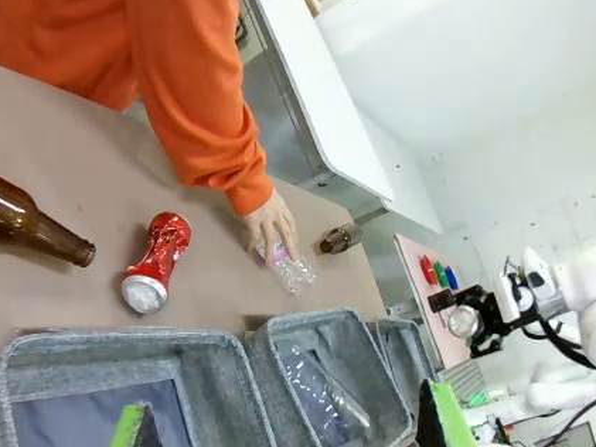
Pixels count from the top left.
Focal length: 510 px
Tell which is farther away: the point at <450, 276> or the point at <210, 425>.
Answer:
point at <450, 276>
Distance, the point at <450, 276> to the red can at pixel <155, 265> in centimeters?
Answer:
248
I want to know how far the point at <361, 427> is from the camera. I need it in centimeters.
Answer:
79
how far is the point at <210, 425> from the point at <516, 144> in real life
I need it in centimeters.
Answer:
353
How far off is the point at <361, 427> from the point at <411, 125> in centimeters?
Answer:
275
